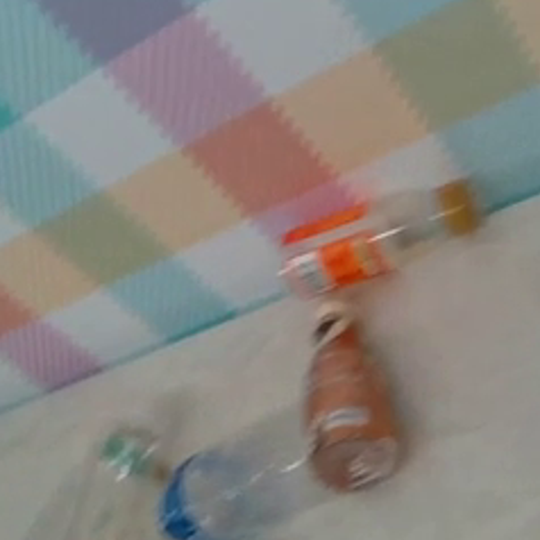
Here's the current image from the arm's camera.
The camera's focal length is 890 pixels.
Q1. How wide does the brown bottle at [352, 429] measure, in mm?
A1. 55 mm

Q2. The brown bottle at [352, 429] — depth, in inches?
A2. 22.4 in

